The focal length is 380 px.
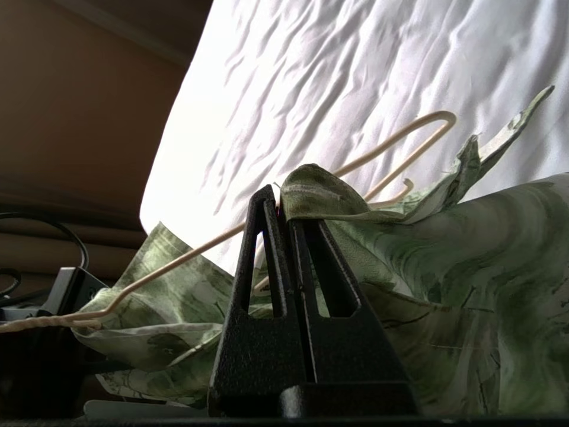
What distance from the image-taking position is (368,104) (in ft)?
1.52

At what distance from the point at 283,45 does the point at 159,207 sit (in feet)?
1.36

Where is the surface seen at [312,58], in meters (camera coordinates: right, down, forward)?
(0.038, -0.218, 0.541)

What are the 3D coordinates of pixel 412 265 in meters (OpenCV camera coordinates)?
(0.052, 0.021, 0.163)

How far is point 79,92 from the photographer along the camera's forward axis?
1.30 meters

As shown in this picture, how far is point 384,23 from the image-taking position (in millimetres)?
463

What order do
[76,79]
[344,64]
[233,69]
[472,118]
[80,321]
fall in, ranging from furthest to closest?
1. [76,79]
2. [233,69]
3. [344,64]
4. [472,118]
5. [80,321]

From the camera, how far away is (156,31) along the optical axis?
140.6 cm

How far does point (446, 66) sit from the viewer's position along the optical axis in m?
0.40

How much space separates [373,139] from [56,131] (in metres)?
1.26

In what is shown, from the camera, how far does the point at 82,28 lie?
1.23 metres

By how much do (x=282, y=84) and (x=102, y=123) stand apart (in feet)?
3.50

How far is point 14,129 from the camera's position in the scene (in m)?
1.22

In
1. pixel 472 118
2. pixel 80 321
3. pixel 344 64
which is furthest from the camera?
pixel 344 64

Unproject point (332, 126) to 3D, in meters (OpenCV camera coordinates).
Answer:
(0.060, -0.112, 0.496)

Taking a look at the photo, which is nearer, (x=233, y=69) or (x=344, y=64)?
(x=344, y=64)

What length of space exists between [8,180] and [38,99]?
30.6 centimetres

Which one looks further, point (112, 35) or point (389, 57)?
point (112, 35)

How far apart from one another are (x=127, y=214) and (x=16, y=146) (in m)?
0.46

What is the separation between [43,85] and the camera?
4.009 ft

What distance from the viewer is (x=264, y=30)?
636 millimetres

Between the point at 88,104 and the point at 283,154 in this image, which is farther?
the point at 88,104

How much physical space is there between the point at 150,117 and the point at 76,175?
0.36 m
